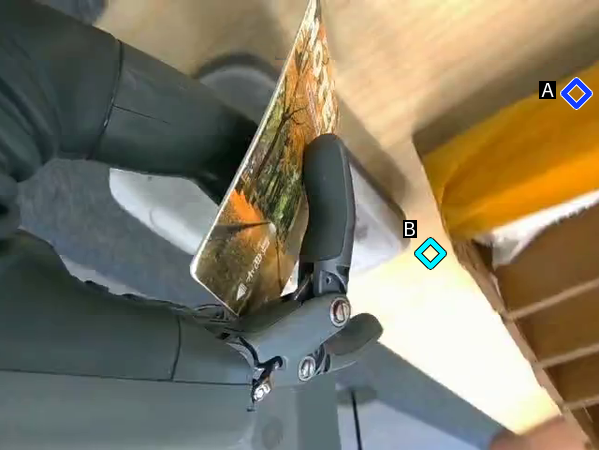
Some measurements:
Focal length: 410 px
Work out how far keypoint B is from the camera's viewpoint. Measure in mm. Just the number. 252
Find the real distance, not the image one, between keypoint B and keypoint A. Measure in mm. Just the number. 127
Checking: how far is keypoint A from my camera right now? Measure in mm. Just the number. 145
